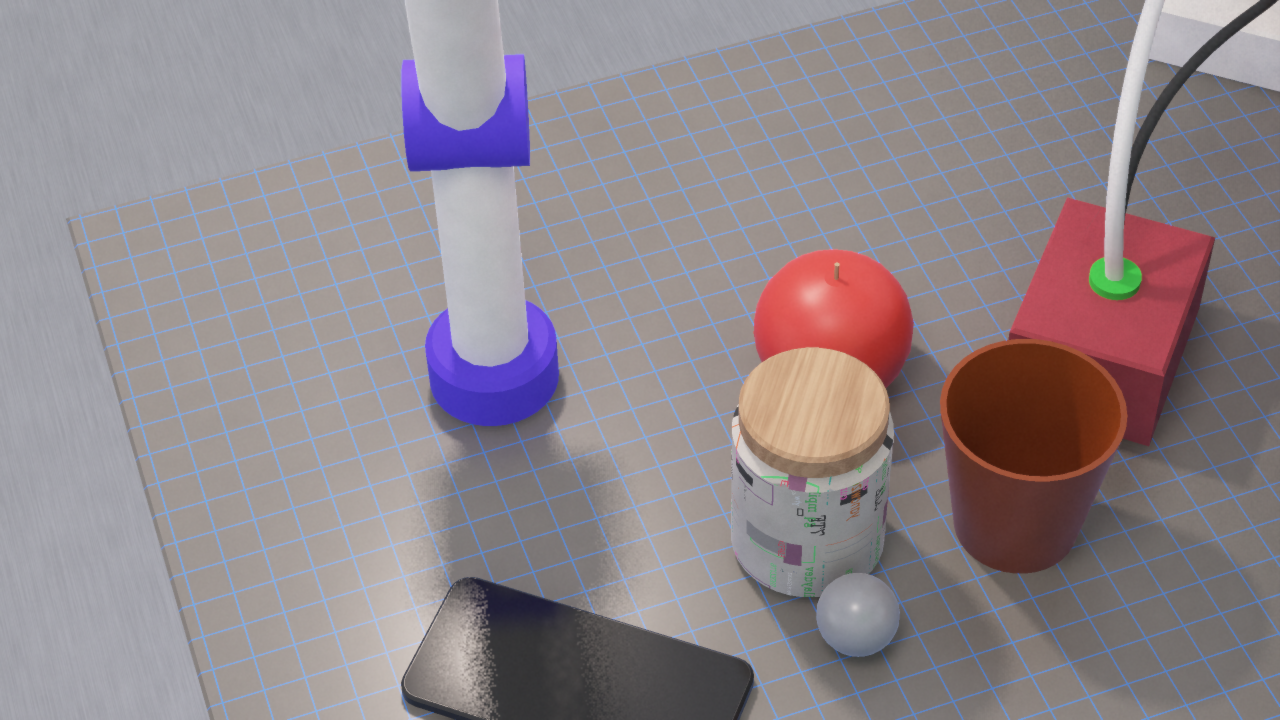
What's the camera's distance to the phone at (562, 664) (centimetres)? A rough figure will do.

about 116 centimeters

i need the depth for the cup at (1030, 434)
In centimetres, please. A rough figure will do.

about 121 centimeters

What's the distance from my viewpoint to point (853, 398) (centimetres)? A rough figure will do.

about 113 centimeters

How far is point (837, 264) from me, looking through this camera (centimetres)? A rough figure will do.

about 122 centimeters

From this vantage point, how far off is the jar at (810, 470) (centimetres)? A rough figure will do.

about 111 centimeters

I need to know which is nearer the camera, the ball at (857, 614) or point (678, 99).

the ball at (857, 614)

Is it the case that point (459, 105) is closer to the camera than point (942, 16)?

yes

